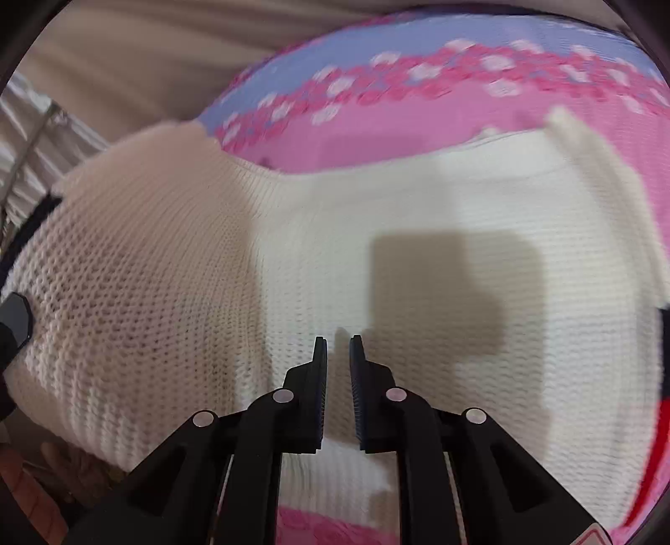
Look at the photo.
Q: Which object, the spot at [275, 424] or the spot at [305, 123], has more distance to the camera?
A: the spot at [305, 123]
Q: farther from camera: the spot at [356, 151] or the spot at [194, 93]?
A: the spot at [194, 93]
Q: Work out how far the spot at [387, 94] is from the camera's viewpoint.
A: 8.5 in
